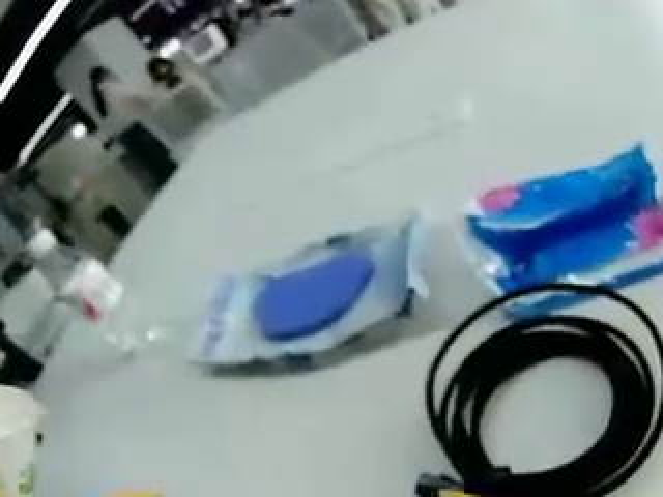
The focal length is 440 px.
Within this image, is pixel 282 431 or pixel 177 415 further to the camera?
pixel 177 415

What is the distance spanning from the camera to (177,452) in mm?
298

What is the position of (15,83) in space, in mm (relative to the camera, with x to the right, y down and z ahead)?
(-3210, -1855, 3490)

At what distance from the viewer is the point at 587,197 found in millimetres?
233

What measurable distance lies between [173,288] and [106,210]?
4158 mm

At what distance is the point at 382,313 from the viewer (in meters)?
0.275

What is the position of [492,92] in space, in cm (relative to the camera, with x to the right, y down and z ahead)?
(18.1, -17.8, 44.9)

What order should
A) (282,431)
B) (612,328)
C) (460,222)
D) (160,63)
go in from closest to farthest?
(612,328), (282,431), (460,222), (160,63)

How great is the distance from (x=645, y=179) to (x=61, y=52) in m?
4.726

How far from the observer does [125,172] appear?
3.918m

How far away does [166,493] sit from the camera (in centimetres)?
26.9

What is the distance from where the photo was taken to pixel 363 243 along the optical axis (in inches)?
13.96

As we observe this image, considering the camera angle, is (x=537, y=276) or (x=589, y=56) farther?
(x=589, y=56)

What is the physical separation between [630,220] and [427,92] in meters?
0.375

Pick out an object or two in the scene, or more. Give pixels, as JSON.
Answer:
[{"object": "coiled black cable", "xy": [552, 398]}]

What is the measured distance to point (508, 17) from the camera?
24.28 inches

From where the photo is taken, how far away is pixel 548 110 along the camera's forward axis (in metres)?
0.364

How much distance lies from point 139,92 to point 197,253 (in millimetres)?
3074
